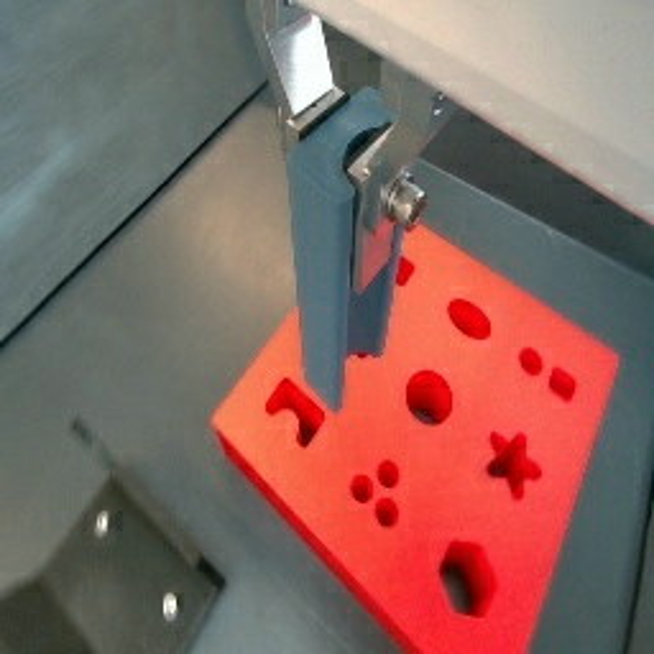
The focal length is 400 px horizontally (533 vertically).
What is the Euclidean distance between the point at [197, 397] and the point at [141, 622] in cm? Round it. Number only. 14
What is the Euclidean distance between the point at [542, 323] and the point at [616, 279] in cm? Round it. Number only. 15
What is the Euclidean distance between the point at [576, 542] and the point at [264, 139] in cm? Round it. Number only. 46
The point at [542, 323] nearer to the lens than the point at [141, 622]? nope
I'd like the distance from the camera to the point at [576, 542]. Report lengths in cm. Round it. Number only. 30
